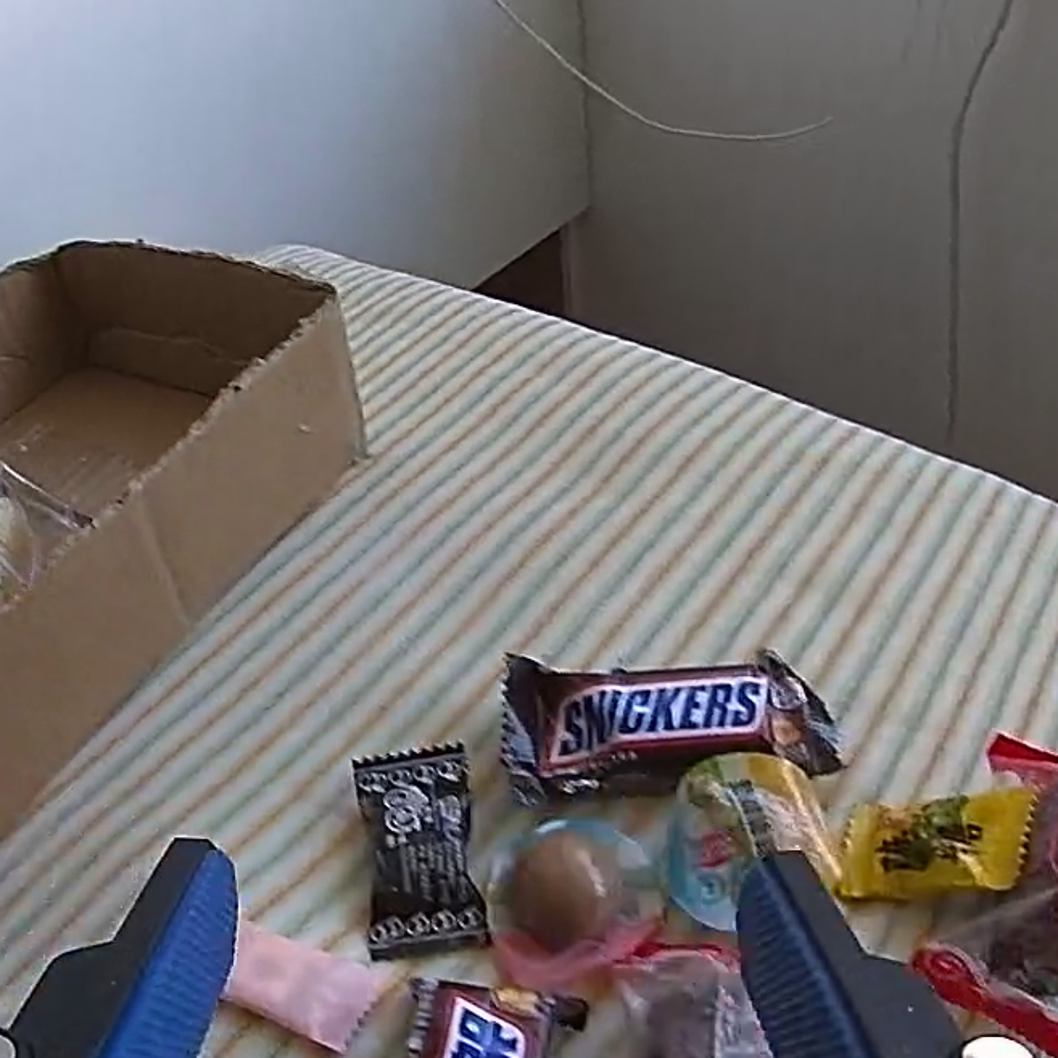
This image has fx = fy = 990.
**If someone looks at this photo as it is, which side, right or left, should they search for the yellow packet at (967, 841)?**
Right

**As the camera sees it, on which side, right or left, is the round brown sweet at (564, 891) free to be touched without a sideways swipe also catching the yellow packet at (967, 841)?**
Left

